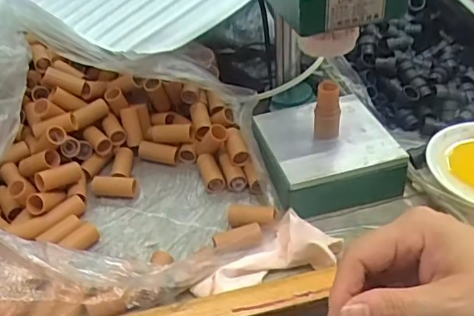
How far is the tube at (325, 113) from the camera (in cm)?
52.8
